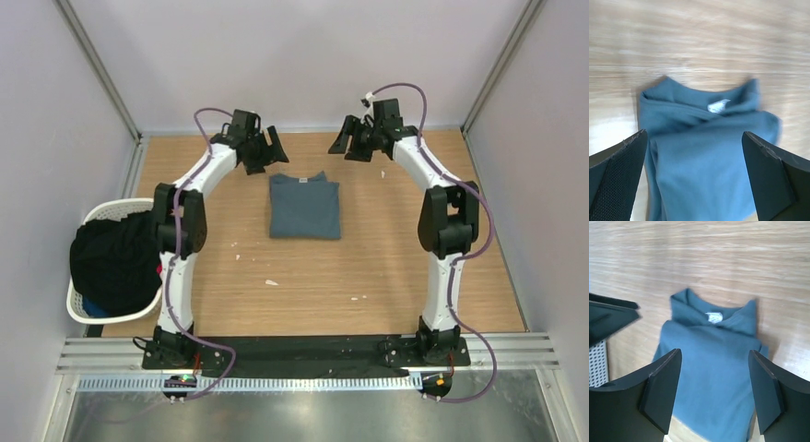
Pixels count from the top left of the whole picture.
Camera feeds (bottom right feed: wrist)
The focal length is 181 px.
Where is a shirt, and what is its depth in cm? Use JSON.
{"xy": [707, 377], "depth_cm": 28.9}
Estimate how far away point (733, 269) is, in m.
0.280
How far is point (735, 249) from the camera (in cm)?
27.5
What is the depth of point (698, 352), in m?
0.289
